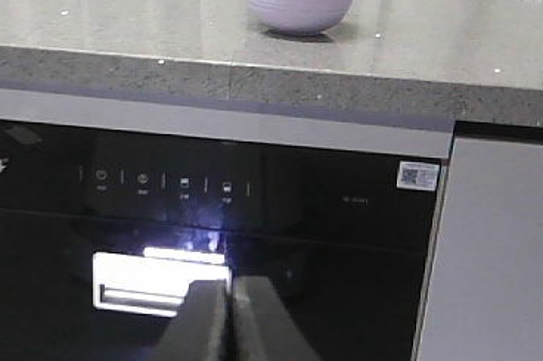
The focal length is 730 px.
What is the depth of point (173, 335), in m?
0.094
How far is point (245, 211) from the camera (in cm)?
80.3
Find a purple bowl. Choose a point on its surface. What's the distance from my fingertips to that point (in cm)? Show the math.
Where the fingertips would meet: at (228, 332), depth ~ 12.0 cm
Purple bowl: at (294, 2), depth ~ 79.0 cm
Forward = object depth - fingertip depth = 79.0 - 12.0 = 67.0 cm
Right of the fingertips ~ 7.2 cm
Down from the fingertips ~ -19.1 cm
Distance = sqrt(forward**2 + right**2 + down**2) = sqrt(67.0**2 + 7.2**2 + (-19.1)**2) = 70.0 cm
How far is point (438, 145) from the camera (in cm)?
74.0
